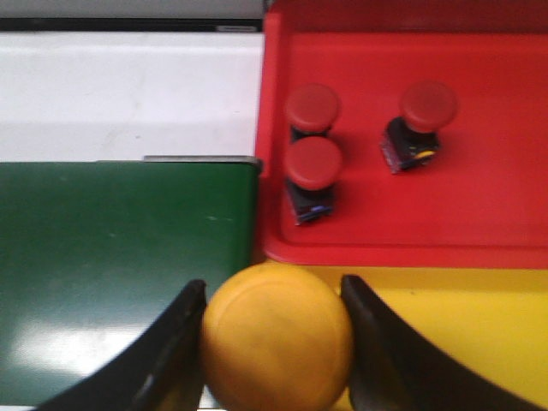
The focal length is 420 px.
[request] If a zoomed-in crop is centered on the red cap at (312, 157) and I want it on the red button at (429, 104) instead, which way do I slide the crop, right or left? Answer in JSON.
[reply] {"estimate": "right"}
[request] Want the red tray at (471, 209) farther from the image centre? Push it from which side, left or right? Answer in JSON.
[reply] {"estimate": "left"}
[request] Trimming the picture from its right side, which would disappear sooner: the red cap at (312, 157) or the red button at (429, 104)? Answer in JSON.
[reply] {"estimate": "the red button"}
